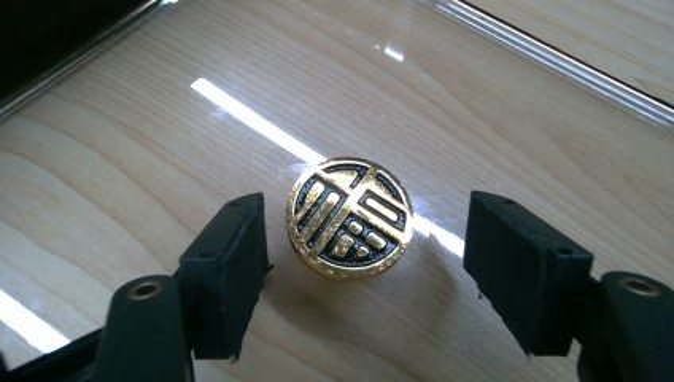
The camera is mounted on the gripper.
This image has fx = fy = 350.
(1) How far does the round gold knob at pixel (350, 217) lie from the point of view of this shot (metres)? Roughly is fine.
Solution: 0.11
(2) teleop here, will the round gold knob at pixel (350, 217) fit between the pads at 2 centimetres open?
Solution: no
